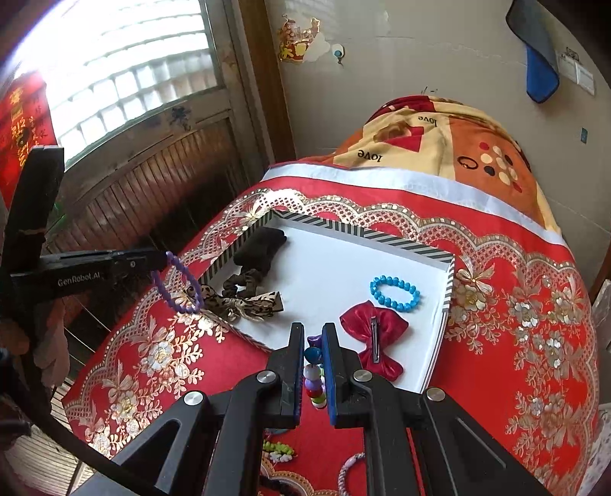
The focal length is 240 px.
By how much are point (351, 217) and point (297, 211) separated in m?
0.109

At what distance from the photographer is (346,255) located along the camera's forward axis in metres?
0.368

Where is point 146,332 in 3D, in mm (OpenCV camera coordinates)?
(-271, 103, 318)

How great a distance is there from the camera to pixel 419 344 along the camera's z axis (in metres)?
0.250

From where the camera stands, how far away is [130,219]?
422mm

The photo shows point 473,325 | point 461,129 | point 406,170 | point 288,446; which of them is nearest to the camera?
point 288,446

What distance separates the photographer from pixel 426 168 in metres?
0.383

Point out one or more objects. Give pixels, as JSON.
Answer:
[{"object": "red banner", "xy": [21, 130]}]

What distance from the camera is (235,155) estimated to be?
65.2cm

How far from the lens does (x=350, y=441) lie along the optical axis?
0.625 ft

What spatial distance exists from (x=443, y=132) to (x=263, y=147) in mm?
577

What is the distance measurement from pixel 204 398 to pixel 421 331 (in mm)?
264

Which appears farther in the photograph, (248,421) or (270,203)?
(270,203)

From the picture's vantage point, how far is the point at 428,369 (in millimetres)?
205

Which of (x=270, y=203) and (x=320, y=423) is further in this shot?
(x=270, y=203)

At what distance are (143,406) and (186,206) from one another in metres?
0.504

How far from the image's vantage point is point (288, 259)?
15.04 inches

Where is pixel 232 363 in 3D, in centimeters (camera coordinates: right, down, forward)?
(-9.5, 11.8, 27.1)
